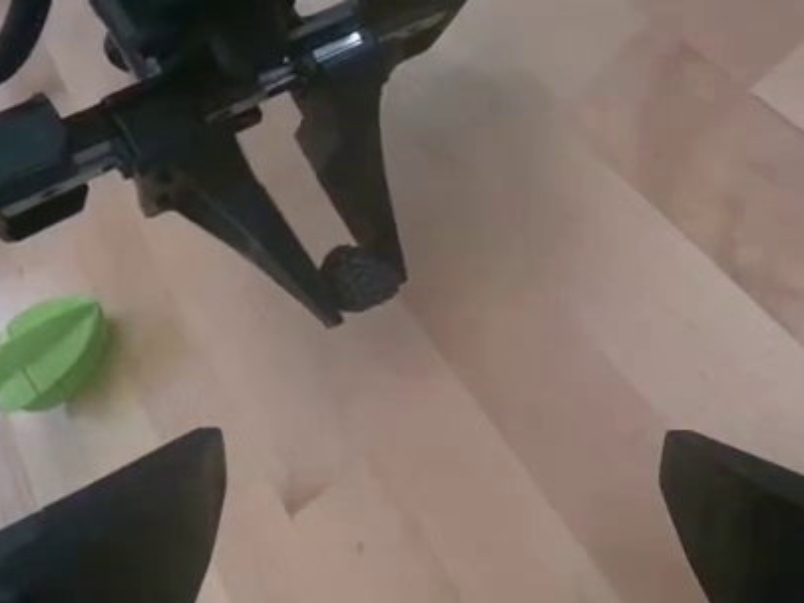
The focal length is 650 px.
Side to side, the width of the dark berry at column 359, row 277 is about 2.2 centimetres.
